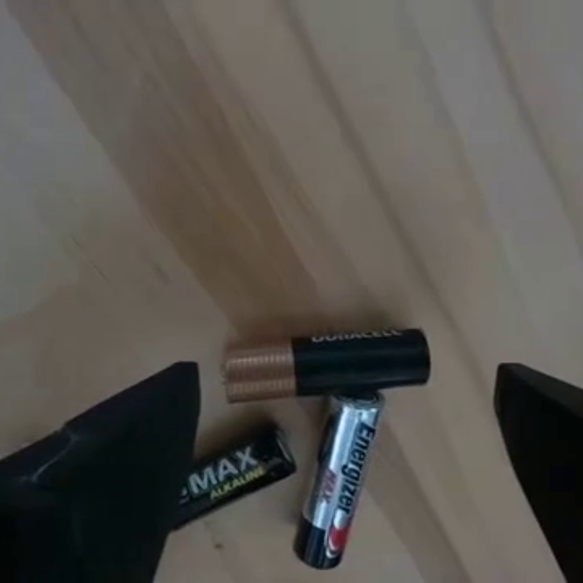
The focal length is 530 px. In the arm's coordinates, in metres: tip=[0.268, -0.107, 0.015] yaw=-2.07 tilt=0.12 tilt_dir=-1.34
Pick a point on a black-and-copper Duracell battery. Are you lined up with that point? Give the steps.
Black-and-copper Duracell battery: at (348, 363)
Where the gripper would land: (334, 358)
Error right in the picture ≈ 0.003 m
Error up in the picture ≈ -0.002 m
Picture right, in the arm's axes = (cos(yaw), sin(yaw)) = (cos(-2.07), sin(-2.07)) = (-0.479, -0.878)
Picture up, in the arm's axes = (-sin(yaw), cos(yaw)) = (0.878, -0.479)
Move = error right · picture right + error up · picture up = 0.003 · (-0.479, -0.878) + (-0.002) · (0.878, -0.479) = (-0.003, -0.002) m
Target = tip + move = (0.268, -0.107) + (-0.003, -0.002) = (0.265, -0.109) m
Distance to move = √((-0.003)² + (-0.002)²) = 0.004 m
Lined up (within 0.02 m)? 0.004 < 0.02, so yes
